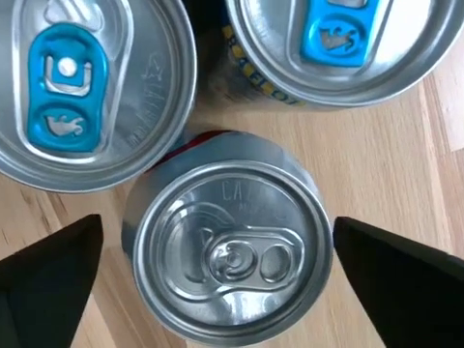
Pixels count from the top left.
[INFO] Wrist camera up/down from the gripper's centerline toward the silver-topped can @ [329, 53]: Up.
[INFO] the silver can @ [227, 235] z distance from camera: 83 millimeters.
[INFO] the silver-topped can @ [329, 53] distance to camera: 65 millimeters.
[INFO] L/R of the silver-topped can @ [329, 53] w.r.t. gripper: Right.
